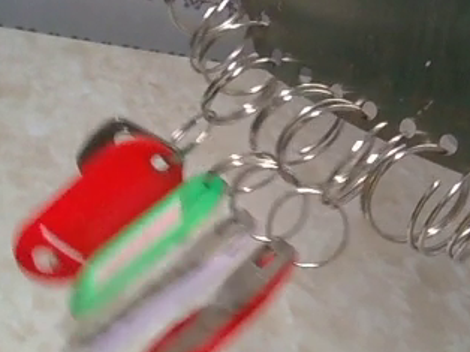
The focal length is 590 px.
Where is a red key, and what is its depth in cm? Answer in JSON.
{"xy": [135, 173], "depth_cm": 14.0}
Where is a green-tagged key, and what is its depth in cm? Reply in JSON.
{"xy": [124, 261], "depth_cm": 12.6}
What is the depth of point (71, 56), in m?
0.599
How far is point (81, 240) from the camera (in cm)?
13.9
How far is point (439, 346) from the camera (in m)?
0.480
